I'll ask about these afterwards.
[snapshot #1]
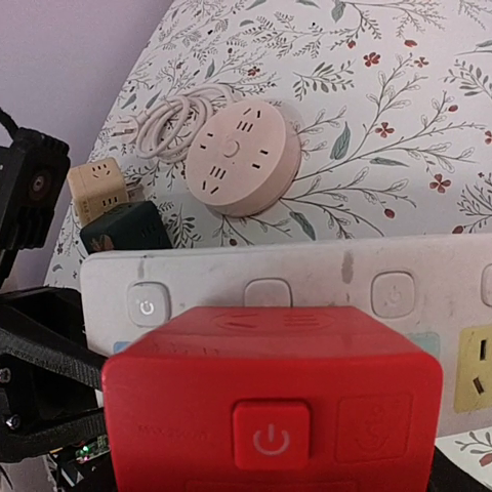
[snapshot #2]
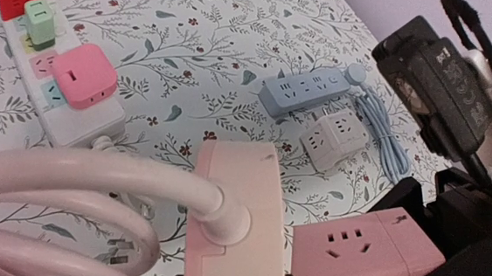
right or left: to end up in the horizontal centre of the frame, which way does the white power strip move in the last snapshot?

right

